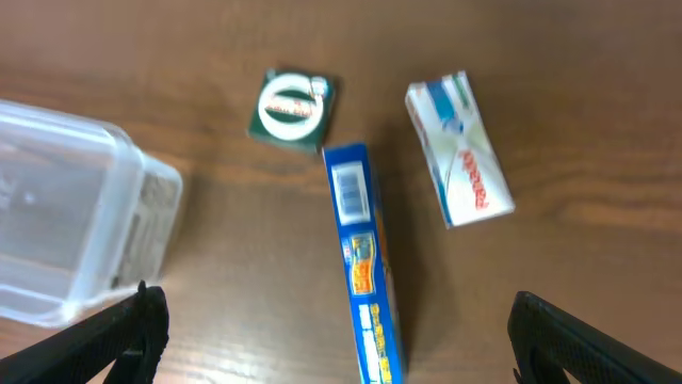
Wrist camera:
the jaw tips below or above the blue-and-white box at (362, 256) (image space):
below
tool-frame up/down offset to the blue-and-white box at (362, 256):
down by 4.7 cm
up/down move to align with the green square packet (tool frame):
up by 1.2 cm
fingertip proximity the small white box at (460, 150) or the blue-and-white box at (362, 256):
the blue-and-white box
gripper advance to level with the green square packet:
23.4 cm
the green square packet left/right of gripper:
left
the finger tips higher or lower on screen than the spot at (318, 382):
higher
